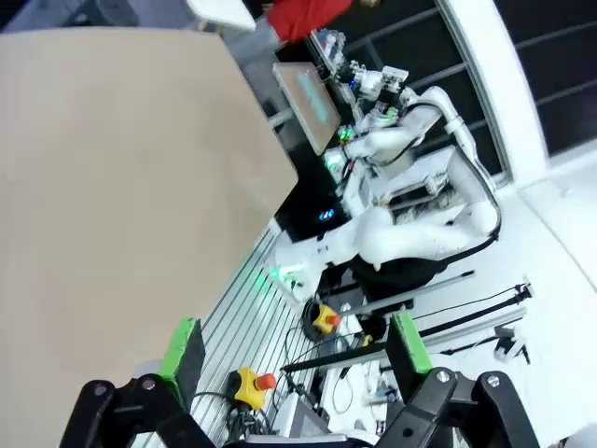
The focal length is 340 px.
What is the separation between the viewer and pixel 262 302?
991mm

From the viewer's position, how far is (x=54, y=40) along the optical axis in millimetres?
411

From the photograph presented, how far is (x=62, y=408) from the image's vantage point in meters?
0.284

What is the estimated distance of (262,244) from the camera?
1106 millimetres

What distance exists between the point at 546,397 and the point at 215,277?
6.770 ft

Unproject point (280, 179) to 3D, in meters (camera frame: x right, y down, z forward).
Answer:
(-0.055, -0.155, 1.047)

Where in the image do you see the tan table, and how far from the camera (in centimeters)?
(111, 168), 48.2 centimeters

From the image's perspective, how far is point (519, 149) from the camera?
3.253 metres

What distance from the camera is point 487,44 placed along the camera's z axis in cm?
286.2

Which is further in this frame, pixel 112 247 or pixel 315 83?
pixel 315 83

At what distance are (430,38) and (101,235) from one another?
3.992m

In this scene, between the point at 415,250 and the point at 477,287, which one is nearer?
the point at 415,250

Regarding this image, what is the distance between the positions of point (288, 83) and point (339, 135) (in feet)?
2.576

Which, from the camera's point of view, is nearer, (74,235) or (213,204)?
(74,235)

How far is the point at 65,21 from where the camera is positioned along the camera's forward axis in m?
1.163

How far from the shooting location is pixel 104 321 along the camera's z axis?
38.8cm

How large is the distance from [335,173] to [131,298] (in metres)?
1.767

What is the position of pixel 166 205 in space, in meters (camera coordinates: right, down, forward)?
(-0.234, -0.042, 0.572)
